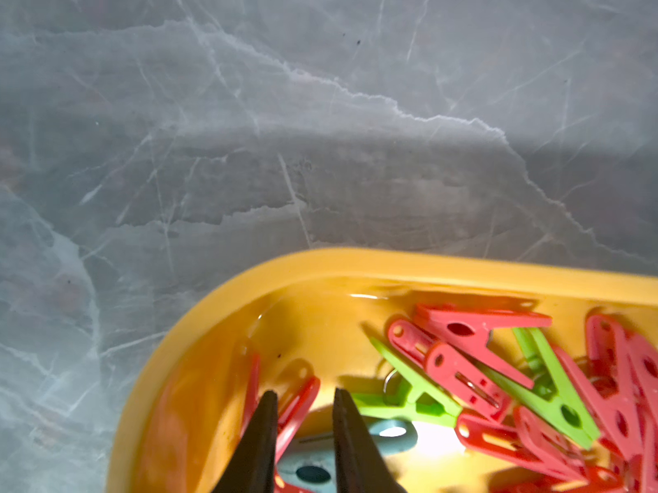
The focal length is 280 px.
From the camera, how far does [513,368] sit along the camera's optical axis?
113mm

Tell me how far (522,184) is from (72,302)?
0.209 m

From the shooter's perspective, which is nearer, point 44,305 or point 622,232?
point 44,305

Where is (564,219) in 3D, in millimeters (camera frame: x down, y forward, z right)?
(-12, 138, 110)

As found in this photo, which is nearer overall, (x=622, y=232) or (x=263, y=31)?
(x=263, y=31)

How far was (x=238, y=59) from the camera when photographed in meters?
0.119

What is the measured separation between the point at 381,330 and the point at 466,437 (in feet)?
0.163

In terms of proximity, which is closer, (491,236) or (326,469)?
(326,469)

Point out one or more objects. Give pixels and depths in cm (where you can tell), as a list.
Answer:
- grey-blue clothespin [312,471]: 11.3 cm
- grey marbled table [227,128]: 11.9 cm
- green clothespin [411,401]: 11.0 cm
- storage box [355,266]

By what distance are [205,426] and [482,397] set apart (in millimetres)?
109

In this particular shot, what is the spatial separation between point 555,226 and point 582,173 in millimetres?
27

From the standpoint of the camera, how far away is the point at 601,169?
0.140 m

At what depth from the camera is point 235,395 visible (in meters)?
0.111

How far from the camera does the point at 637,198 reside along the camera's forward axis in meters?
0.143

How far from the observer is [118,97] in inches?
4.45

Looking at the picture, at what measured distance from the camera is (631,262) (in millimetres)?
143

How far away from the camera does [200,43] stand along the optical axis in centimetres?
11.7

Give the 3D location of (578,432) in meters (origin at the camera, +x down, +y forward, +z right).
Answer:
(0.067, 0.112, 0.095)
